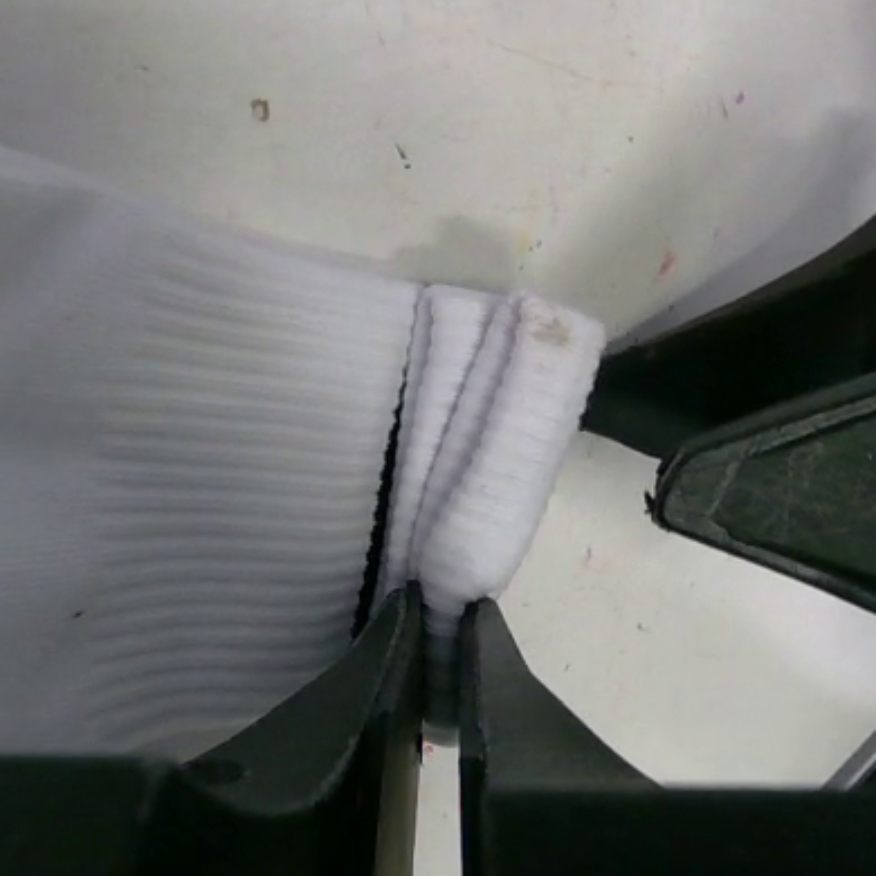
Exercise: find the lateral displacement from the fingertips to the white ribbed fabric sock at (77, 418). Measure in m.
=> 0.045 metres to the left.
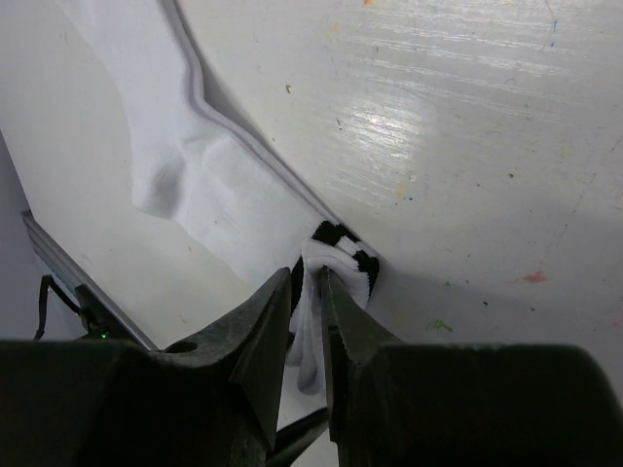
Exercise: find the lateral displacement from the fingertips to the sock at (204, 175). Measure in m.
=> 0.053 metres to the left.
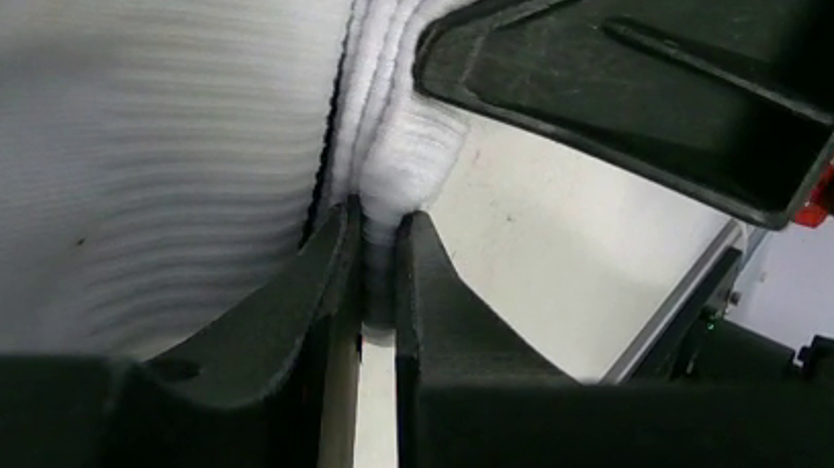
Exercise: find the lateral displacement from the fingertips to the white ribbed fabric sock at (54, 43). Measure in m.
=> 0.041 metres to the left.
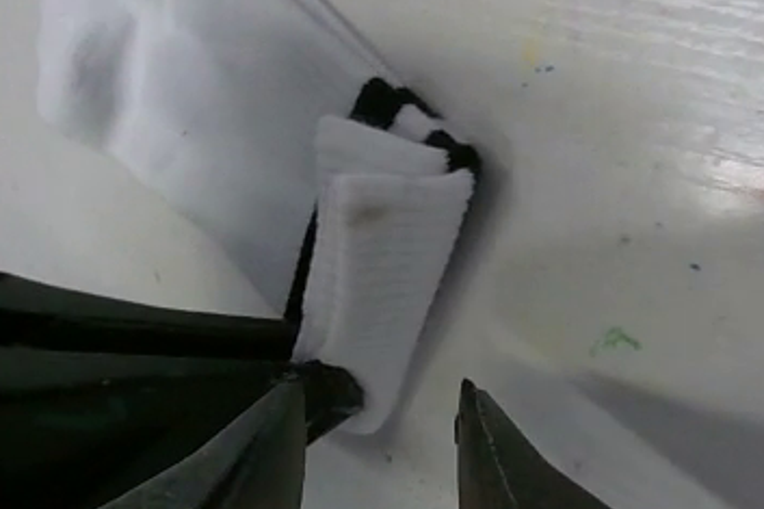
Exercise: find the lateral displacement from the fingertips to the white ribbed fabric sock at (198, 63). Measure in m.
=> 0.048 metres to the left.
